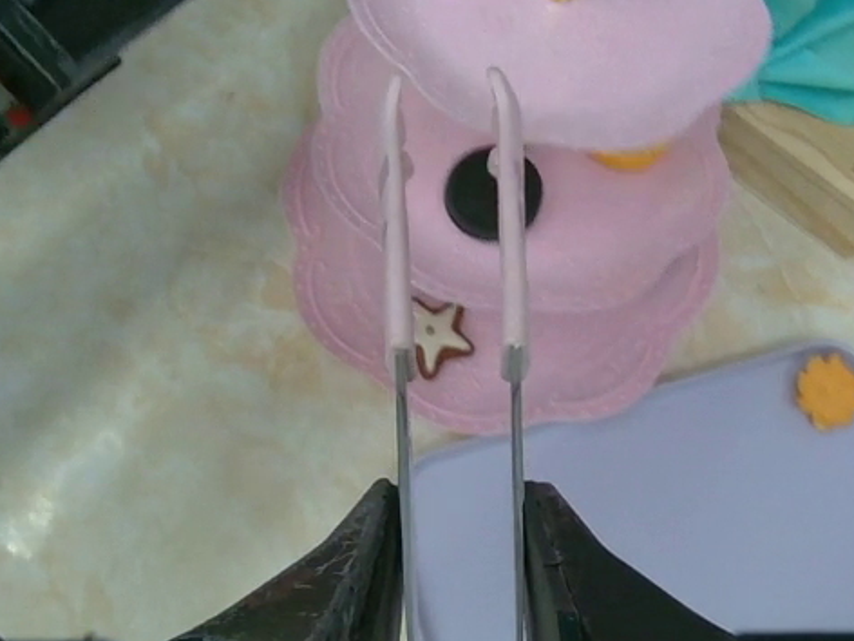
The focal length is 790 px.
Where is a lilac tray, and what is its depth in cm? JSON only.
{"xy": [759, 509], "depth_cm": 46.3}
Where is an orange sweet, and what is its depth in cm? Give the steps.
Pixel: (827, 386)
Edges: (805, 367), (853, 419)
Size in pixels = √((853 − 805)² + (419 − 367)²) = 71 px
Physical size ≈ 4.2 cm
Depth = focal length × physical size / size in pixels = 790 × 4.2 / 71 = 46.7 cm
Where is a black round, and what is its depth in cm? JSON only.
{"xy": [471, 183], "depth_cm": 36.8}
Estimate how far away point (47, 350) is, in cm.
44.7
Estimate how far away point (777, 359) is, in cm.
48.3
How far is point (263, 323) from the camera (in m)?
0.462
